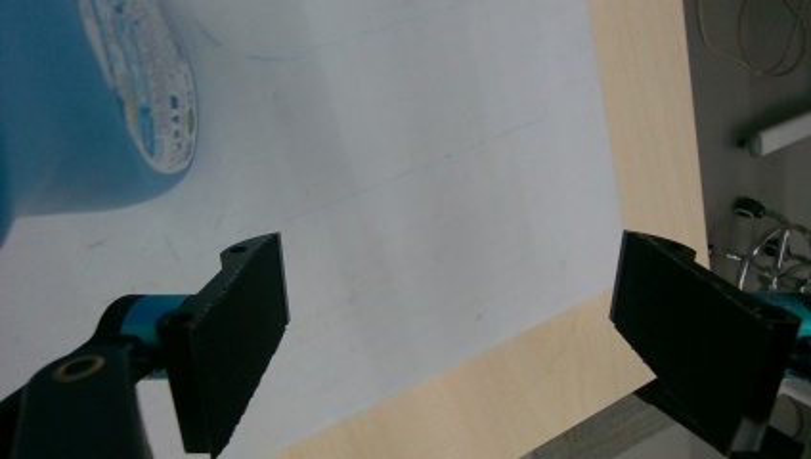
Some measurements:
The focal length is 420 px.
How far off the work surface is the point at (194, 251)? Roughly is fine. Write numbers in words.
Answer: Zero centimetres.
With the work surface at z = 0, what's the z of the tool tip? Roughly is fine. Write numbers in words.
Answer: Twelve centimetres.
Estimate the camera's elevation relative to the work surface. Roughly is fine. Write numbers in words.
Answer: Twenty-two centimetres.
